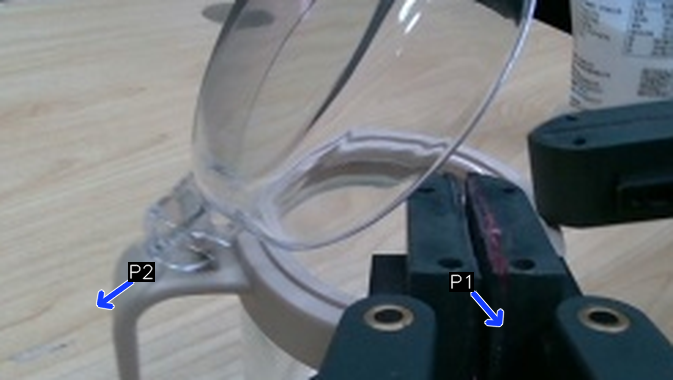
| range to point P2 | 305 mm |
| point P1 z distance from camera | 76 mm |
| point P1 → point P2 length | 269 mm |
